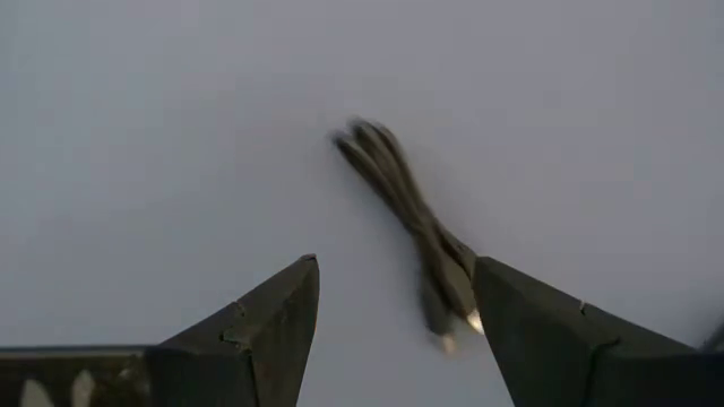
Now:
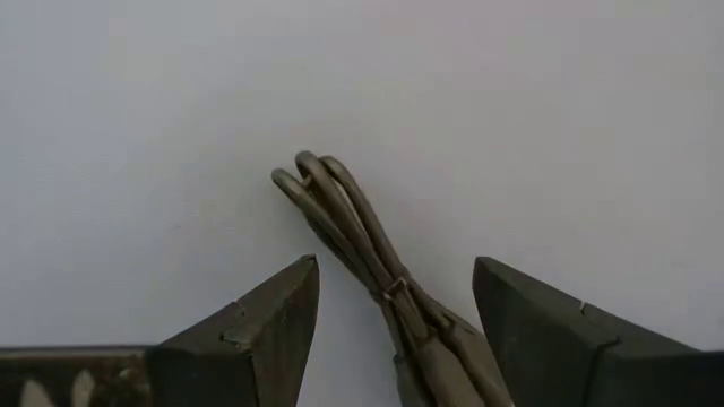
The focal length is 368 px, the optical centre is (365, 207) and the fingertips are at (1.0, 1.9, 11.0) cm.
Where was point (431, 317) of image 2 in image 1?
[448, 244]
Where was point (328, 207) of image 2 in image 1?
[378, 162]
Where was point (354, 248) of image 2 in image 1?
[393, 191]
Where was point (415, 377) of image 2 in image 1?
[434, 286]
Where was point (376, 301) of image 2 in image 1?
[406, 229]
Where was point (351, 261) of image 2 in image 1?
[390, 202]
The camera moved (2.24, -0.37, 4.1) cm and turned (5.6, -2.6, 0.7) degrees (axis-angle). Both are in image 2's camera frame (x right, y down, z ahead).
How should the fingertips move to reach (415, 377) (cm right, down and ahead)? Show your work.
Same point in image 1: (434, 286)
Lens distortion: small
Corrected for the turn = (434, 286) rotated by (-5.6, 2.6, -0.7) degrees = (455, 325)
Parallax in y = 325 − 377 = -52 px
Pixels from centre = 325 − 207 = 118 px
Depth = (focal length × move down − pixels from centre × move ahead) / parallax = (368 × (-0.37) − 118 × 4.1) / (-52) = (-136.16 − 483.8) / (-52) = -619.96 / (-52) = 11.9 cm
Right of the camera = (x − centre x) × depth / focal length = (415 − 365) × 11.9 / 368 = 1.6 cm
Down from the camera = (y − centre y) × depth / focal length = (377 − 207) × 11.9 / 368 = 5.5 cm
From the fingertips = (right, down, depth) − fingertips = (1.6, 5.5, 11.9) − (1.0, 1.9, 11.0) = (0.6, 3.6, 0.9) cm
Would the fingertips close on that exact spot? no
